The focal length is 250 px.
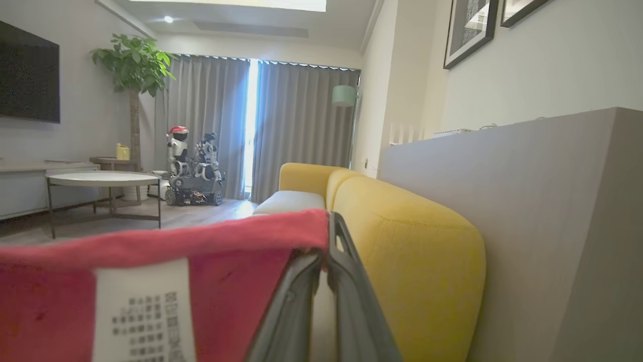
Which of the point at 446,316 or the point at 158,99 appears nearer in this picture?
the point at 446,316

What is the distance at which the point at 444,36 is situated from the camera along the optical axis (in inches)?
60.76

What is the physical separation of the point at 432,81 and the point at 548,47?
0.98m

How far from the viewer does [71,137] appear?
7.812ft

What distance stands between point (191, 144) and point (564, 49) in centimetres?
408.4

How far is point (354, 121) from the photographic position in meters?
3.65

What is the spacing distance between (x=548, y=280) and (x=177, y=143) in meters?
4.01

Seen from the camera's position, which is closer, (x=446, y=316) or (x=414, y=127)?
(x=446, y=316)

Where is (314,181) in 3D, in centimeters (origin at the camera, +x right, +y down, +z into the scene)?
(-9.3, -23.3, 294.4)

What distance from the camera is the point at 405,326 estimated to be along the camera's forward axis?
564 mm

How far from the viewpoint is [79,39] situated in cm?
235.1

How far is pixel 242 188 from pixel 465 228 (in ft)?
12.06

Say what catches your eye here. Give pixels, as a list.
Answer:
- white care label (143, 317)

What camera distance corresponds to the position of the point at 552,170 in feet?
1.38

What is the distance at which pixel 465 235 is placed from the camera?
54.4cm

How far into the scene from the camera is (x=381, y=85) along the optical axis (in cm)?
203.5

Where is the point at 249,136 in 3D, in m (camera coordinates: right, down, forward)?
(-1.095, -0.985, 3.757)

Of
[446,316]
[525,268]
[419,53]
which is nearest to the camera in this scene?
[525,268]
